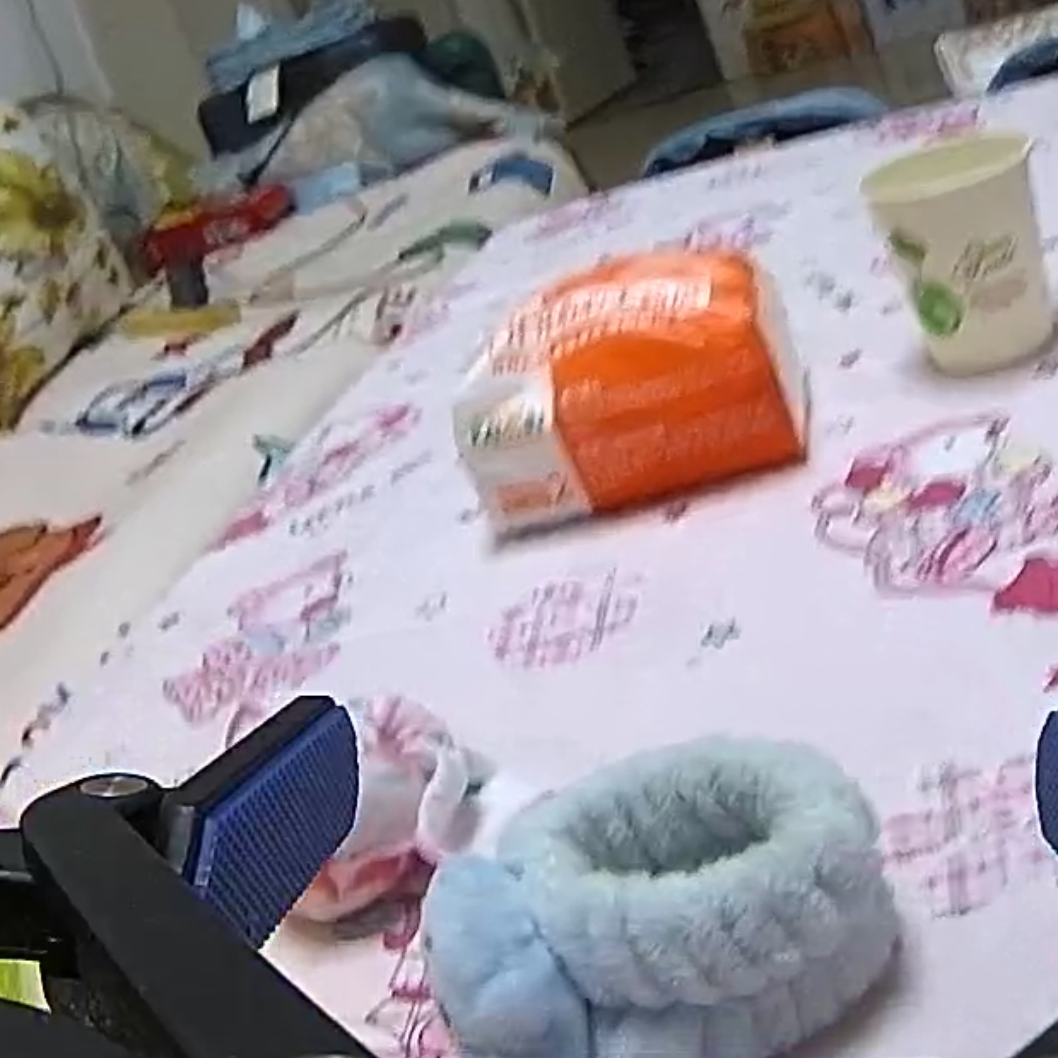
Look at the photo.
If the robot collected items in top-down order as shown in the photo, which of the paper cup or the orange-white tissue pack would be collected later? Answer: the orange-white tissue pack
In 'from the camera, the paper cup is on the ___ of the orange-white tissue pack', which option is correct, right or left? Answer: right
To slide the paper cup away from the centre of the photo, which side of it should I push, right or left? Answer: left
